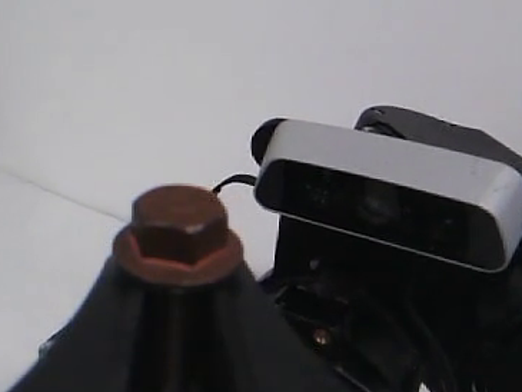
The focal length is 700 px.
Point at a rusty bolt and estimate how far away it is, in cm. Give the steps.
Pixel: (178, 242)
Edges: (119, 236), (235, 236)
Apparent span = 235 − 119 = 116 px
Real span ≈ 1.7 cm
Depth = focal length × real span / apparent span = 700 × 1.7 / 116 = 10.3 cm
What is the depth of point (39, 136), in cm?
78.6
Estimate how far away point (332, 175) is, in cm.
20.8
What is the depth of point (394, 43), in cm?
63.6
